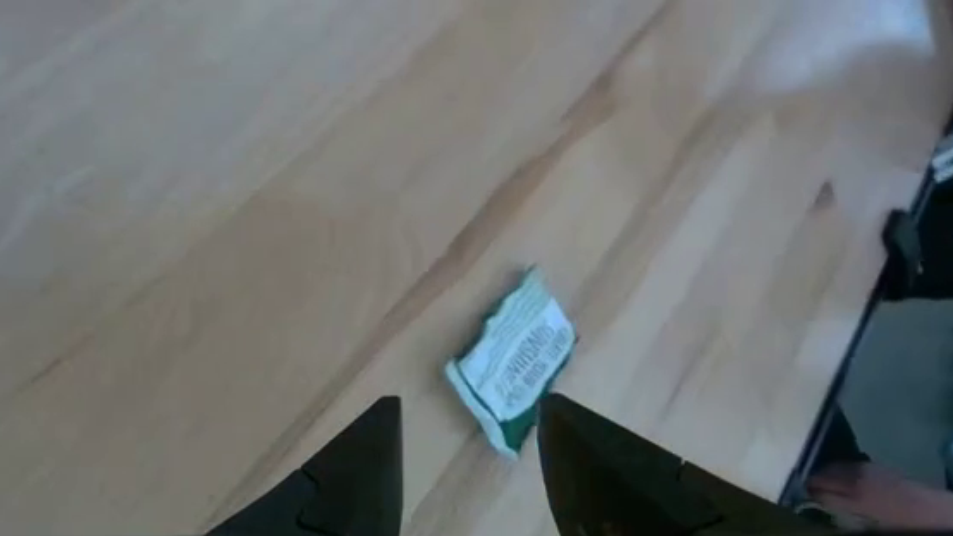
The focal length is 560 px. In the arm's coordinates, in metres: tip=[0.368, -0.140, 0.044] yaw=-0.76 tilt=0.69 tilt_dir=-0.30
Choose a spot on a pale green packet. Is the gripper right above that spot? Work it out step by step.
Pale green packet: pixel (501, 377)
Where the gripper would land: (347, 378)
Offset right in the picture: about 0.047 m
Offset up in the picture: about -0.003 m
Picture right, in the arm's axes = (cos(yaw), sin(yaw)) = (cos(-0.76), sin(-0.76)) = (0.725, -0.689)
Picture up, in the arm's axes = (-sin(yaw), cos(yaw)) = (0.689, 0.725)
Move = offset right * picture right + offset up * picture up = 0.047 * (0.725, -0.689) + (-0.003) * (0.689, 0.725) = (0.032, -0.035) m
Target = tip + move = (0.368, -0.140) + (0.032, -0.035) = (0.400, -0.175) m
Distance to move = sqrt(0.032^2 + (-0.035)^2) = 0.047 m
Lined up (within 0.02 m)? 0.047 >= 0.02, so no
